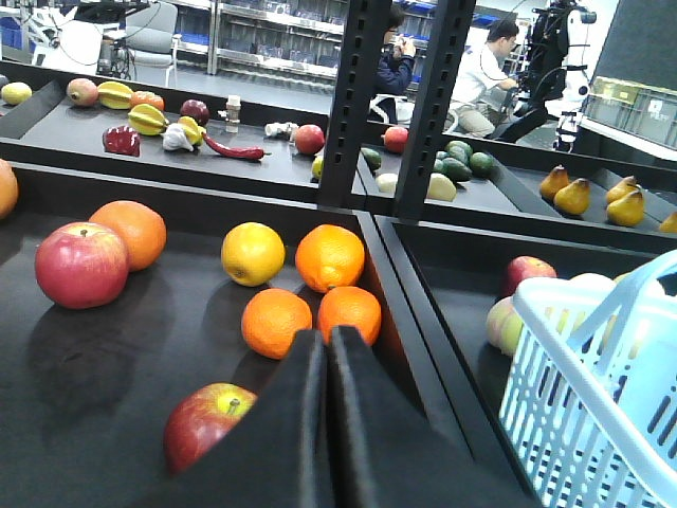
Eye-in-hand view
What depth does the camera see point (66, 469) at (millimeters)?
Point (66, 469) sits about 397mm away.

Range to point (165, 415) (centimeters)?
Roughly 46.5cm.

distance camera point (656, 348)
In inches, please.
20.6in.

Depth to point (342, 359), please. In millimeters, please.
Approximately 101mm.

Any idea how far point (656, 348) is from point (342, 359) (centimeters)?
I'd say 53.8cm.

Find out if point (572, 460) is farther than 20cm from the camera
yes

